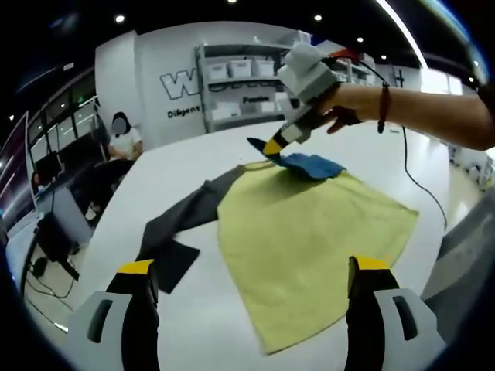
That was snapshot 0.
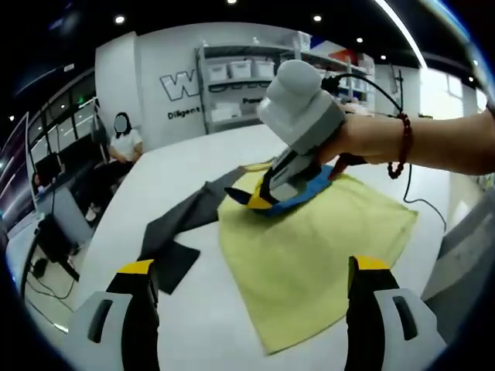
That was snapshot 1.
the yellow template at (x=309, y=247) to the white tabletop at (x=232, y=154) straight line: 47.0 cm.
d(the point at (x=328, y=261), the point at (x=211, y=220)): 21.2 cm.
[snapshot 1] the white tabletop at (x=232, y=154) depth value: 61.2 cm.
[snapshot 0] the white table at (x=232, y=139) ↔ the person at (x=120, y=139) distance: 169.7 cm.
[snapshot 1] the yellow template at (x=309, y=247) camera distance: 21.8 cm.
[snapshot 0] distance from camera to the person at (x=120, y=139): 149.8 cm.
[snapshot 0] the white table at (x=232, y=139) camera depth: 80.7 cm.
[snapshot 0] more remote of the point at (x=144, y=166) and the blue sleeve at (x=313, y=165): The point at (x=144, y=166).
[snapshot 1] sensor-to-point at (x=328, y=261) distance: 19.1 cm.
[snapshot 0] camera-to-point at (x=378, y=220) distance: 23.1 cm.
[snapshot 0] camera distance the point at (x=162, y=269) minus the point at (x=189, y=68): -182.2 cm.
